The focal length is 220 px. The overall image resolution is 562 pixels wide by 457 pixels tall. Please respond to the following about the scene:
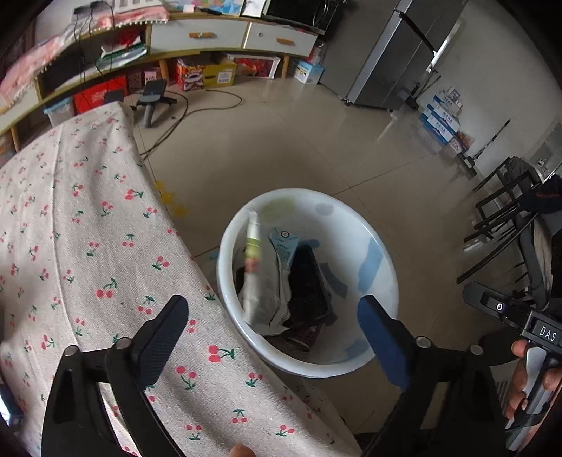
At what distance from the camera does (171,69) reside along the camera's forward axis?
0.71m

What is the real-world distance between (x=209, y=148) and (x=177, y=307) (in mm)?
667

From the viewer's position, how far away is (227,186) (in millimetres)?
596

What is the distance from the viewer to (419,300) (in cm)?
60.2

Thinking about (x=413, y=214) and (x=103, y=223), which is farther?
(x=413, y=214)

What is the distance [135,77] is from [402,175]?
4.660 ft

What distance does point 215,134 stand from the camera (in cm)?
69.0

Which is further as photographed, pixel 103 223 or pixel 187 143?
pixel 187 143

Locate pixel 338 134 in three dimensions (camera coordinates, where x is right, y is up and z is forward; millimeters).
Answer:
(305, 492, 924)

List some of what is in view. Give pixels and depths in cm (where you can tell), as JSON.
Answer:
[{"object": "white bucket", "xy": [385, 267], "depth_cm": 22.5}, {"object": "black tray", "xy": [309, 285]}, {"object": "blue carton", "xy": [285, 246], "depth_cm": 24.1}, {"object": "white snack bag", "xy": [258, 281]}, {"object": "cherry-print tablecloth", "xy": [88, 246]}]

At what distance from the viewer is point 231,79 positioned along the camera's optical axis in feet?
2.84

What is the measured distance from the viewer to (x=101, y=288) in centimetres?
11.5

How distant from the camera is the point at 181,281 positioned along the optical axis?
142mm

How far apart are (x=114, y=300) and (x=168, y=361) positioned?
57 millimetres

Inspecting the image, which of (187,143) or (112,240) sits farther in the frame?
(187,143)

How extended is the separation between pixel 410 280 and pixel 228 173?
0.70 m

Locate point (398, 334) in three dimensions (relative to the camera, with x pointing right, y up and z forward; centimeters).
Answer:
(5.0, -3.9, 7.0)

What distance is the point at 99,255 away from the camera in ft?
0.41
